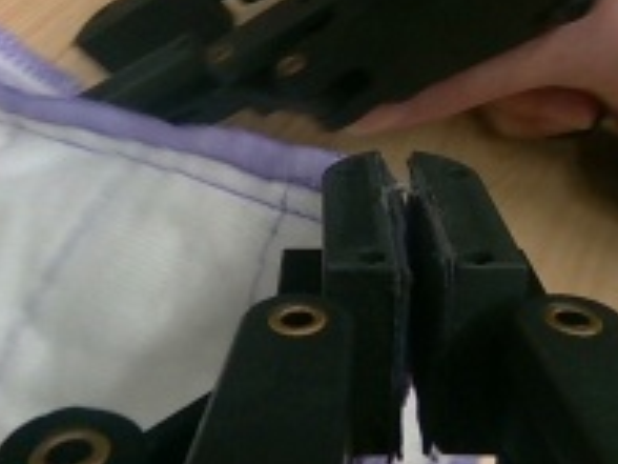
what is distance of point (140, 71) to the camera
About 16.7 cm from the camera.
Pick the nearer of point (534, 374) and point (266, 257).
Point (534, 374), by the look of it.
Distance of point (39, 333) from the lens?
Somewhere near 16.1 cm.
What's the z-distance of point (231, 364) from the camera?
It's about 6.7 cm away.
Find the distance between point (20, 71) and the camera.
19.7 cm, roughly.
How far does point (11, 361) lie from the point of view of this shot?
15.7 cm, roughly.
Compute the norm of the vector from point (39, 333) to point (266, 257).
Close to 5.6 cm.
